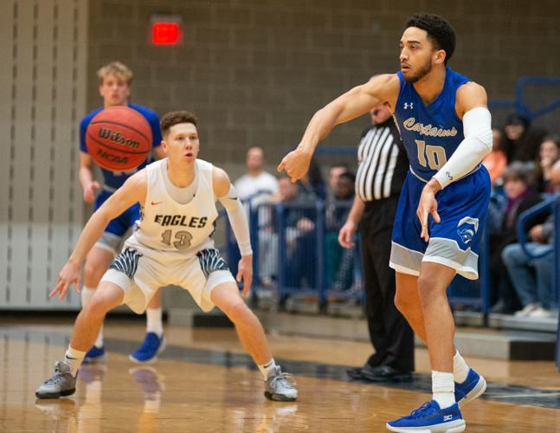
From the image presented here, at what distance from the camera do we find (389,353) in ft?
41.4

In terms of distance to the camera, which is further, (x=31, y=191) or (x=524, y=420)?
(x=31, y=191)

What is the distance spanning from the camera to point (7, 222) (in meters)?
23.9

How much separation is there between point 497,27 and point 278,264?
643cm

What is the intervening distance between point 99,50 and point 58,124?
0.99m

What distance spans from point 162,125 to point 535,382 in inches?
130

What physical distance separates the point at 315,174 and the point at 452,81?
13.3 m

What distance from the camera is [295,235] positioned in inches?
799

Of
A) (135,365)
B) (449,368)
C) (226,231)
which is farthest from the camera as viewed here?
(226,231)

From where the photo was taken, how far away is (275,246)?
20.8 metres

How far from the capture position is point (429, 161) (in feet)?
29.9

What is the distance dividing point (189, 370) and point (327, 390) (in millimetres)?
2132

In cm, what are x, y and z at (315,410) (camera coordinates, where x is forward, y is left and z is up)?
(977, -17, -93)

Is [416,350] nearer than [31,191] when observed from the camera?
Yes

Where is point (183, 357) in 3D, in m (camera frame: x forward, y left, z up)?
(15.27, 0.72, -1.05)

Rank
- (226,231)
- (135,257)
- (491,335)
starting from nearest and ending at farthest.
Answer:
1. (135,257)
2. (491,335)
3. (226,231)

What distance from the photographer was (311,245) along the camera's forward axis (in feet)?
65.4

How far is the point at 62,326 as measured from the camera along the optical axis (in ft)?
72.5

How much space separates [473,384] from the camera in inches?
376

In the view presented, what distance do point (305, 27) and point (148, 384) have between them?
1377 cm

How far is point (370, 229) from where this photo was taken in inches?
500

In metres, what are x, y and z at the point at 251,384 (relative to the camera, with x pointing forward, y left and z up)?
(11.88, 0.17, -0.98)
